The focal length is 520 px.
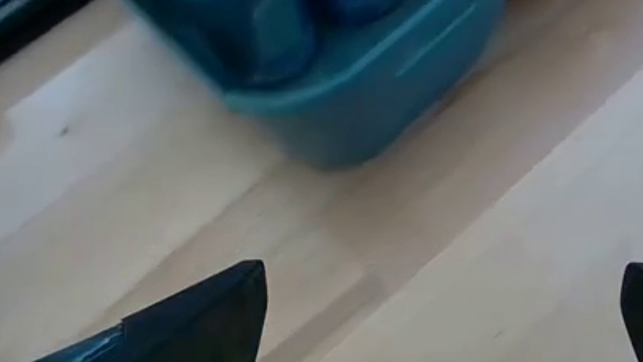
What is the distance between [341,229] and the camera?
226mm

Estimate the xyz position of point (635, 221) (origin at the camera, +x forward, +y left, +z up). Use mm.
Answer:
(198, -129, -17)

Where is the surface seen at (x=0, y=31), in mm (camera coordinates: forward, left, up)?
(307, 175, 82)

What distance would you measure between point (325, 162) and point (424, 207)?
0.155 feet

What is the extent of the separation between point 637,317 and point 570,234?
4.71 inches

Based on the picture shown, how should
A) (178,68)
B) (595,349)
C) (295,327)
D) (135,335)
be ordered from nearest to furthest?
(135,335)
(595,349)
(295,327)
(178,68)

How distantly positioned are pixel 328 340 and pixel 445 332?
4.7 cm

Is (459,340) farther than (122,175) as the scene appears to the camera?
No

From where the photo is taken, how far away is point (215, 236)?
0.782 feet

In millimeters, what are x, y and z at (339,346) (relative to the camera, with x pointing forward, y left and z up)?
(206, -8, -67)

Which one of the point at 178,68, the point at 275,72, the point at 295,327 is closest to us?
the point at 295,327

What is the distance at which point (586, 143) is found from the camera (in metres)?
0.216

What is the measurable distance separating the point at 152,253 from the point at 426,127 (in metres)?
0.136

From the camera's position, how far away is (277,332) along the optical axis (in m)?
0.215

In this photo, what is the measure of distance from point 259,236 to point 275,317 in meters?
0.037

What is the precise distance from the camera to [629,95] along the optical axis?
8.66 inches

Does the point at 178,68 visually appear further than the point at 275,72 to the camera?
Yes

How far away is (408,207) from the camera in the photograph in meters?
0.223

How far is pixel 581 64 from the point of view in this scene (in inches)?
9.10

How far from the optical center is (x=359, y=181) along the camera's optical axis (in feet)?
0.766

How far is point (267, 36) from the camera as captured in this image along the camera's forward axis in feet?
0.746

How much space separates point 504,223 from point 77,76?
0.234 m

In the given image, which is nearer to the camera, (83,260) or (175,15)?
(175,15)
